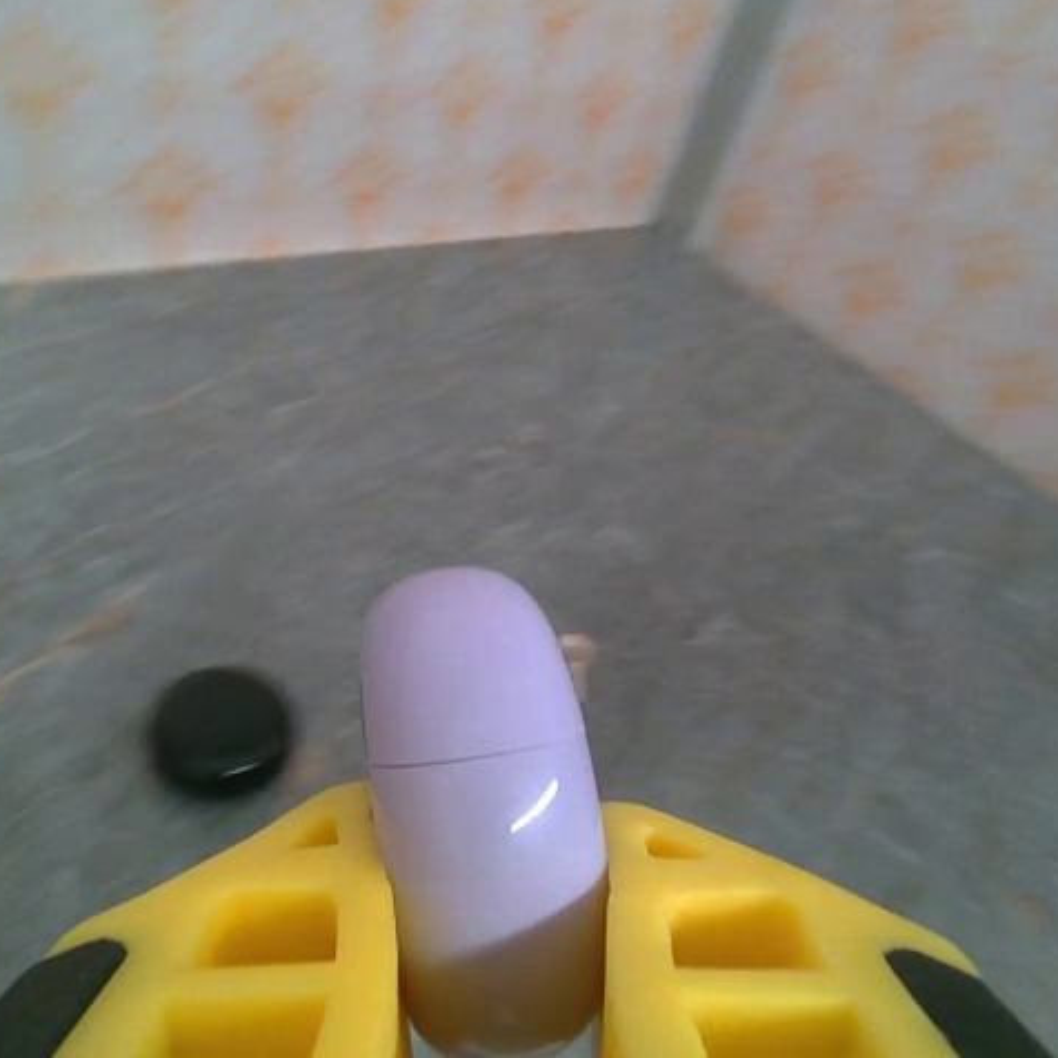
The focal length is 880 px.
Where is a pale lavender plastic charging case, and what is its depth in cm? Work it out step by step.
Pixel: (474, 734)
Endpoints: (375, 830), (597, 793)
Apparent span = √((597 − 375)² + (830 − 793)²) = 225 px
True span ≈ 1.9 cm
Distance = focal length × true span ÷ apparent span = 880 × 1.9 ÷ 225 = 7.4 cm
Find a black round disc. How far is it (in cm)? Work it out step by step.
Pixel: (218, 734)
Endpoints: (150, 732), (290, 732)
Apparent span = 290 − 150 = 140 px
True span ≈ 4.5 cm
Distance = focal length × true span ÷ apparent span = 880 × 4.5 ÷ 140 = 28.3 cm
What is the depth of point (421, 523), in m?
0.42
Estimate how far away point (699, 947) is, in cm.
7.0
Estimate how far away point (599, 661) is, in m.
0.38
